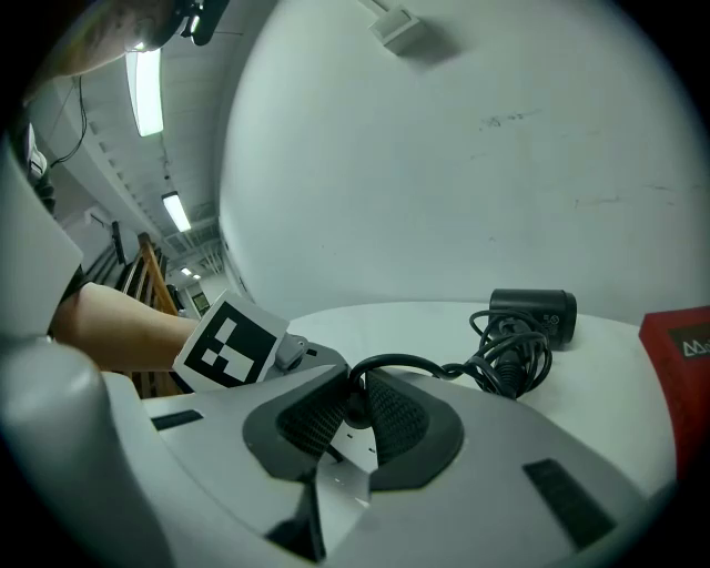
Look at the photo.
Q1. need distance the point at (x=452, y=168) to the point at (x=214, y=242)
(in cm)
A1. 445.3

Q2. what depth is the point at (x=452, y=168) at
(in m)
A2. 0.238

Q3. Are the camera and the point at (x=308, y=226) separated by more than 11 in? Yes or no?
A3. yes

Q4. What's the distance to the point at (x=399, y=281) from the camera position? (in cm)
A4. 42.9

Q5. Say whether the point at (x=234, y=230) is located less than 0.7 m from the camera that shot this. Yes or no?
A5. no

